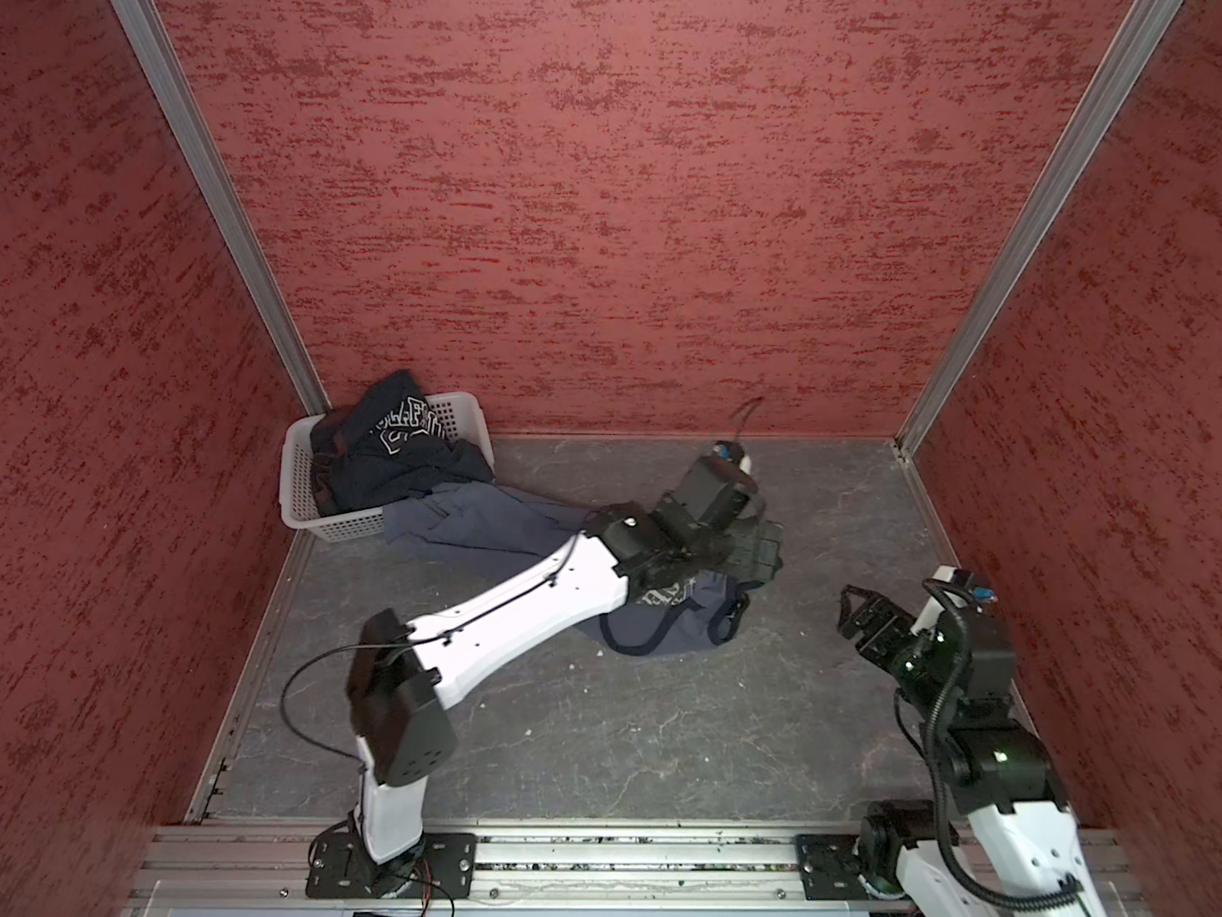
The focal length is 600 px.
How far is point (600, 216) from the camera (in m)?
0.906
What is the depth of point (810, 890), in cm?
73.6
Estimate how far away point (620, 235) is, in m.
0.933
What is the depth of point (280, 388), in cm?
108.3
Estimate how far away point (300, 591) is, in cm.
102.6
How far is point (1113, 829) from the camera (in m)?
0.786
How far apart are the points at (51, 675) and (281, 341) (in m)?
0.635
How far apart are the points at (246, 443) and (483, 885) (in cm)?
74.6
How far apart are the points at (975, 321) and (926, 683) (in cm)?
72.2
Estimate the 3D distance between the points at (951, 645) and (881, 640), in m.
0.117
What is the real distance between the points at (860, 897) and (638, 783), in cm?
29.4
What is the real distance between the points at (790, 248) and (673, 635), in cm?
63.9
